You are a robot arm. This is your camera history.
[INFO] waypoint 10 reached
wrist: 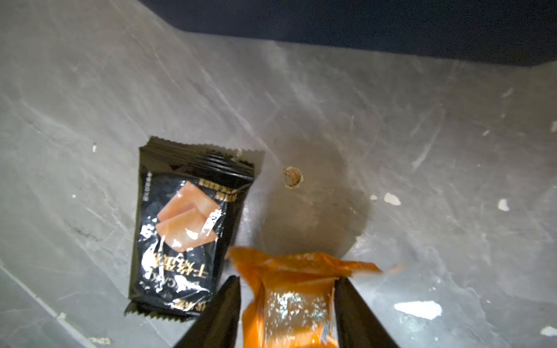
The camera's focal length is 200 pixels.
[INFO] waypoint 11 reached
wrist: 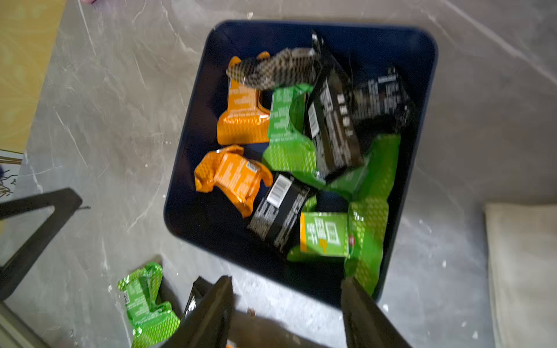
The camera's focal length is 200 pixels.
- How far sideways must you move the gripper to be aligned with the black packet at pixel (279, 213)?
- left: 0.5 centimeters
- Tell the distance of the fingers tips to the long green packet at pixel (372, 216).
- 9.2 centimeters
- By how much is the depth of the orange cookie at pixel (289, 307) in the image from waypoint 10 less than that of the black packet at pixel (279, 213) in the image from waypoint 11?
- 10.5 centimeters
